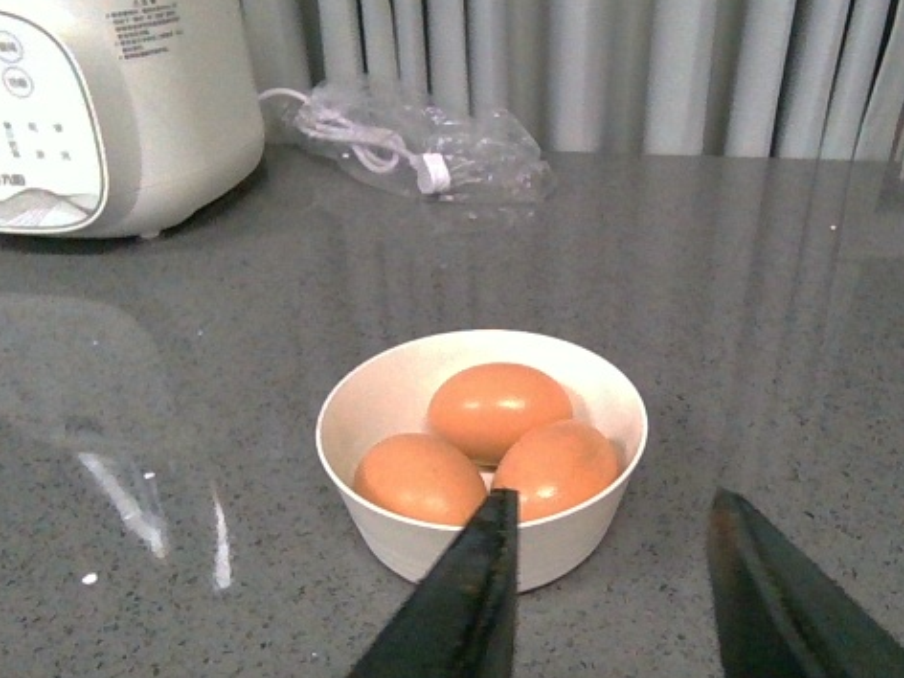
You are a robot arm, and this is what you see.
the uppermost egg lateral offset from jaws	Left by 3 cm.
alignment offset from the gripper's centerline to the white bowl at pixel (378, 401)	Left by 7 cm / down by 10 cm.
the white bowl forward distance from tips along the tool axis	17 cm.
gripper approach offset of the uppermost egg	17 cm.
